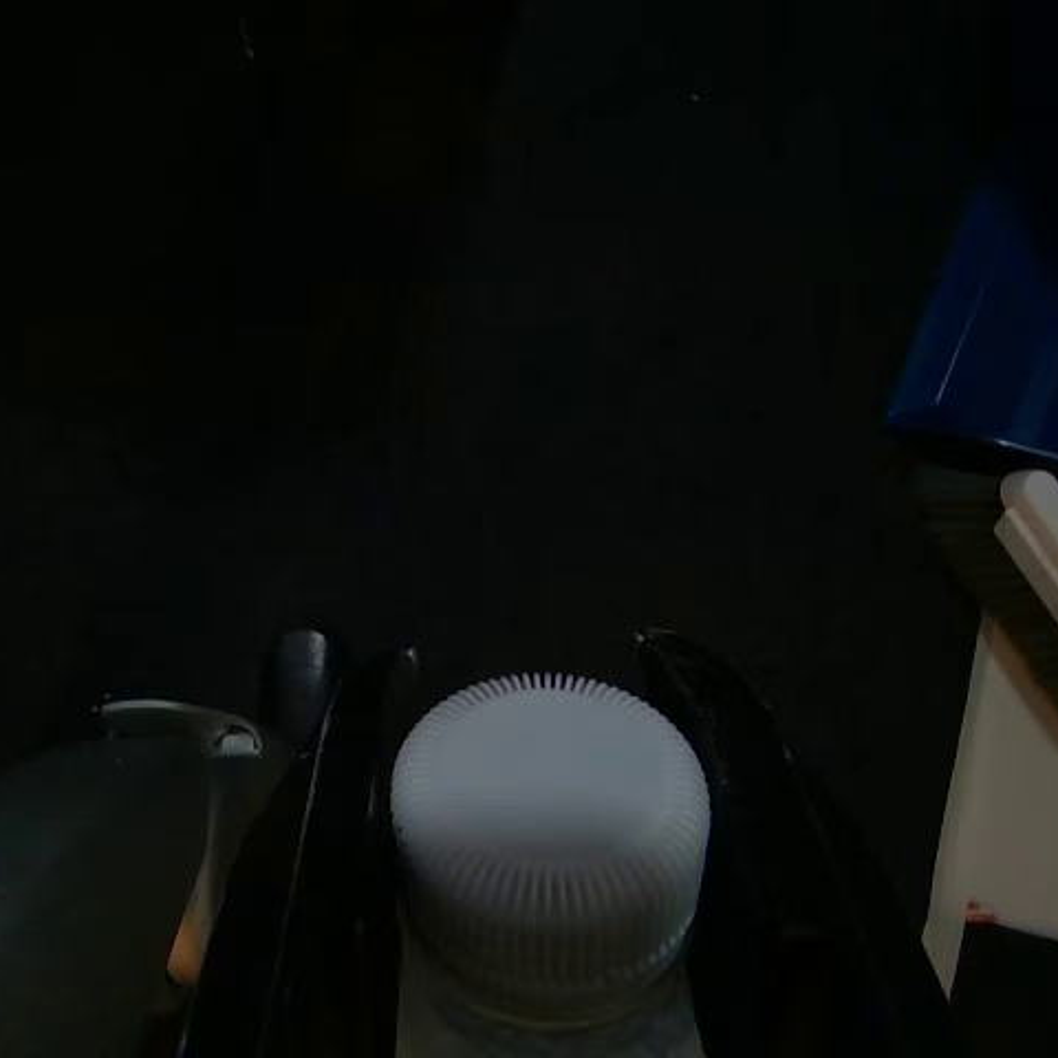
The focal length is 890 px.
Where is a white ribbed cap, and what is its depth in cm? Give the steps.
Pixel: (547, 792)
Edges: (400, 847), (704, 847)
Size in the image = 704 − 400 = 304 px
True size ≈ 2.4 cm
Distance = focal length × true size / size in the image = 890 × 2.4 / 304 = 7.0 cm
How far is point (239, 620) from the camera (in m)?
0.65
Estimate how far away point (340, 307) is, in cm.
65.1
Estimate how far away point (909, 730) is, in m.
0.64
